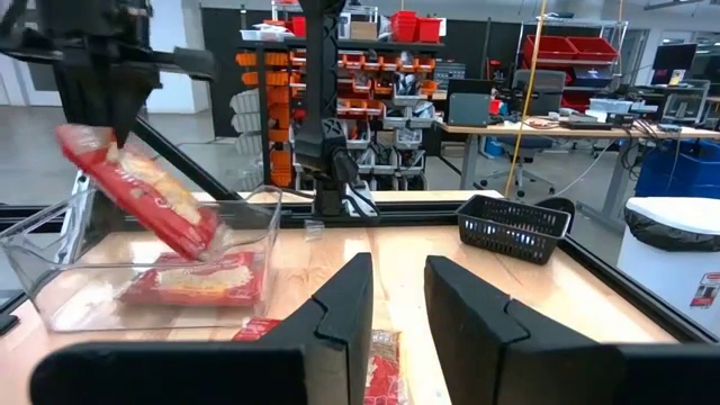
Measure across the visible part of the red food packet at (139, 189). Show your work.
Actual size ≈ 5.6 cm
Opposite edges: (124, 208), (158, 166)
Size in the image = √((158 - 124)² + (208 - 166)²) = 54 px
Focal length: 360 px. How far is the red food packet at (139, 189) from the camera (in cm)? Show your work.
Distance = focal length · actual size / size in the image = 360 · 5.6 / 54 = 37.3 cm
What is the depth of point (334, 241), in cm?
58.2
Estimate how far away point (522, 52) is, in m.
4.359
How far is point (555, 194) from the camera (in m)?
3.269
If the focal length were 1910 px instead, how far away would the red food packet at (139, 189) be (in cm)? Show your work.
Distance = focal length · actual size / size in the image = 1910 · 5.6 / 54 = 198.1 cm
